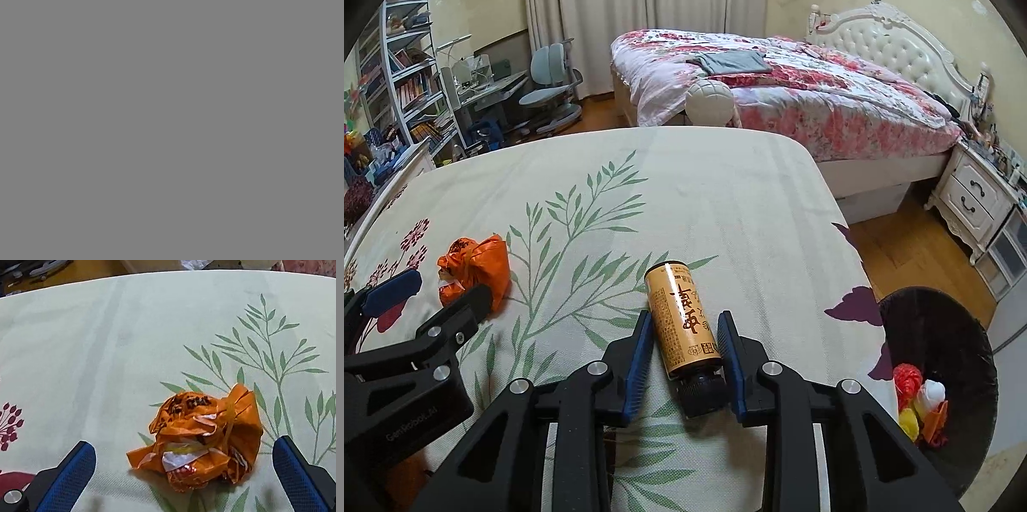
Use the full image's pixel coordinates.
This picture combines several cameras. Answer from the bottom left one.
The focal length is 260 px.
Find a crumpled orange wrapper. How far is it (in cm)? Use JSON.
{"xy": [200, 441], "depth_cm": 10.8}
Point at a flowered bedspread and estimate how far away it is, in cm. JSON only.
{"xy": [95, 353], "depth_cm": 19.6}
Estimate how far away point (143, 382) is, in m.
0.173
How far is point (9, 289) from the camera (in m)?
1.704
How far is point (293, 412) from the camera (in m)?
0.152
